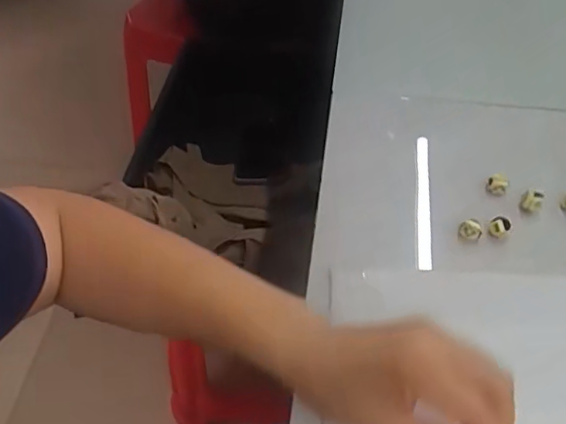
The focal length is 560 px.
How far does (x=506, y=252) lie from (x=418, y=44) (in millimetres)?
539

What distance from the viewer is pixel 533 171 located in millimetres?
488

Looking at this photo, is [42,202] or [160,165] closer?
[42,202]

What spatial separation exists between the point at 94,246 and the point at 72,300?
4.3 centimetres

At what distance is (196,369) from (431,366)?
0.788m

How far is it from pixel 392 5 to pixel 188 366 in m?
0.701

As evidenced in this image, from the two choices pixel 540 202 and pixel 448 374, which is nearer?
pixel 448 374

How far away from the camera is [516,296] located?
0.402 meters

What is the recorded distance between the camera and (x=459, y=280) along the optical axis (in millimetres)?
410

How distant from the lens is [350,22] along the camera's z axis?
85.6cm

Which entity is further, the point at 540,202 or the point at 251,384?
the point at 251,384

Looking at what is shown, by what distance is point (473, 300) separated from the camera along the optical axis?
395 mm

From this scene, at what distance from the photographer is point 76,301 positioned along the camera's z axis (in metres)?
0.379

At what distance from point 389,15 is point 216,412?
745 mm

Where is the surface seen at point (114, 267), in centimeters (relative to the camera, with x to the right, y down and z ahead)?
(-10.9, 3.6, 36.3)

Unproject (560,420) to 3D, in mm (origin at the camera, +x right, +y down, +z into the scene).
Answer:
(168, 126, 342)

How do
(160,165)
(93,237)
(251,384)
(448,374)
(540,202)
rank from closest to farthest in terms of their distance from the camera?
(448,374)
(93,237)
(540,202)
(160,165)
(251,384)

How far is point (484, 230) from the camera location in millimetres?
443

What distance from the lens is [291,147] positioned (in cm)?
118.8

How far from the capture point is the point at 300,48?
38.58 inches

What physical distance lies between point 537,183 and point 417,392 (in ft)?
0.900

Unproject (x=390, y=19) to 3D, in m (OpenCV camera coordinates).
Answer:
(0.168, -0.299, 0.880)

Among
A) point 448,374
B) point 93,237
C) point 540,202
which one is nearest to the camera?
point 448,374
